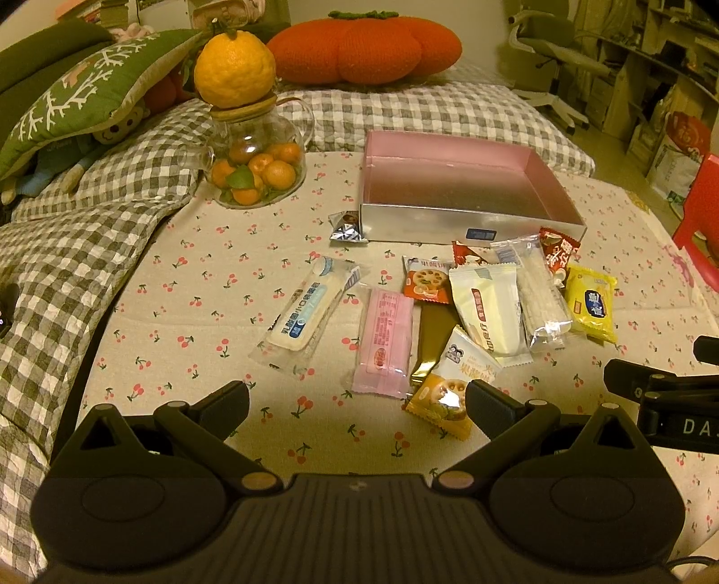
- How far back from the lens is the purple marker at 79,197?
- I don't see the purple marker anywhere in the frame.
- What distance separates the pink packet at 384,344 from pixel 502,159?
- approximately 37.2 centimeters
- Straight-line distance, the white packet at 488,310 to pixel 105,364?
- approximately 33.9 centimeters
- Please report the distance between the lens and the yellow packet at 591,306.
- approximately 25.5 centimeters
